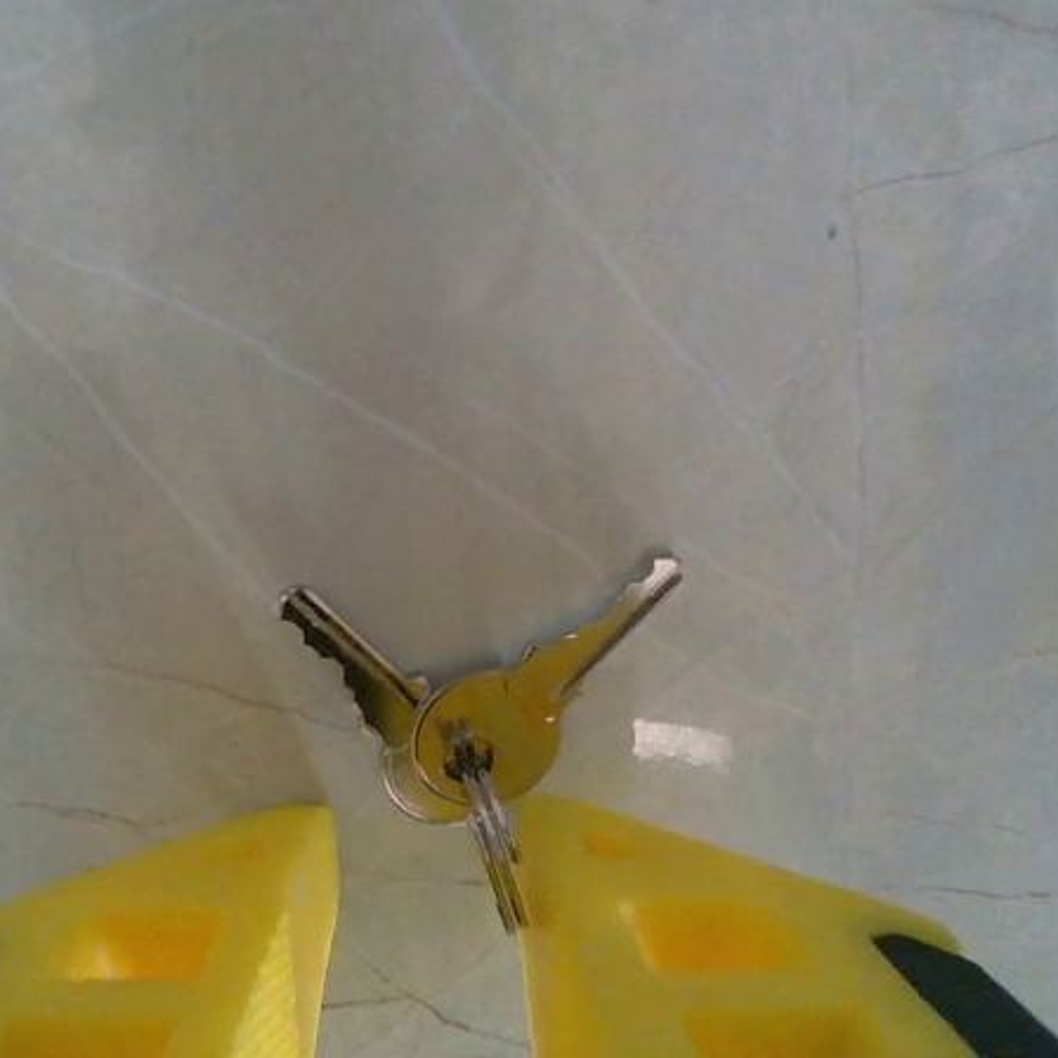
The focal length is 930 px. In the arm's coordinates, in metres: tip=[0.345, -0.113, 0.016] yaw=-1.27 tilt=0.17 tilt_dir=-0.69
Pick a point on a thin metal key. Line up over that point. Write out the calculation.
Thin metal key: pixel (466, 740)
Where the gripper would land: (421, 841)
Gap right in the image ≈ 0.004 m
Gap up in the image ≈ 0.013 m
Image right, in the arm's axes = (cos(yaw), sin(yaw)) = (cos(-1.27), sin(-1.27)) = (0.296, -0.955)
Image up, in the arm's axes = (-sin(yaw), cos(yaw)) = (0.955, 0.296)
Move = gap right · image right + gap up · image up = 0.004 · (0.296, -0.955) + 0.013 · (0.955, 0.296) = (0.014, 0.000) m
Goal = tip + move = (0.345, -0.113) + (0.014, 0.000) = (0.359, -0.113) m
Length of the move = √(0.014² + 0.000²) = 0.014 m
Lined up before the move (within 0.02 m)? 0.014 < 0.02, so yes
